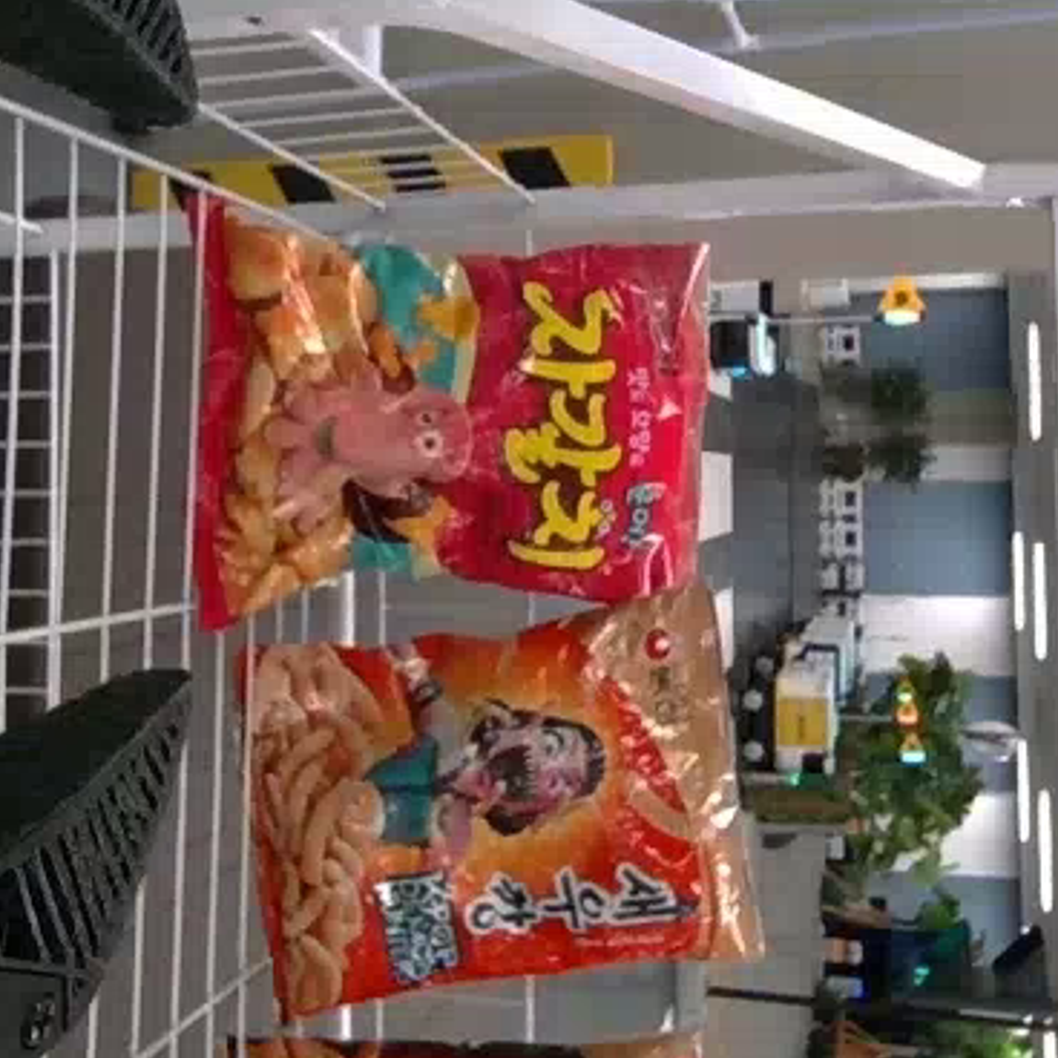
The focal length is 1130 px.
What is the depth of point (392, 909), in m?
0.48
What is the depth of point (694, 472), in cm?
52.8
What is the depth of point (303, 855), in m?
0.47
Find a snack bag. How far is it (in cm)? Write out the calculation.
Position in the image: (478, 809)
Endpoints: (257, 837), (732, 771)
Size in the image = √((732 - 257)² + (837 - 771)²) = 480 px
Physical size ≈ 20.7 cm
Distance from the camera = focal length · physical size / size in the image = 1130 · 20.7 / 480 = 48.7 cm
